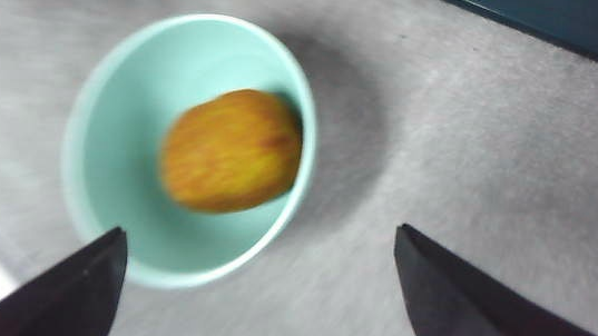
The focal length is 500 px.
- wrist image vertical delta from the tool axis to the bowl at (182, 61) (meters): up 0.008
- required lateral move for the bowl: left
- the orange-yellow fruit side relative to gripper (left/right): left
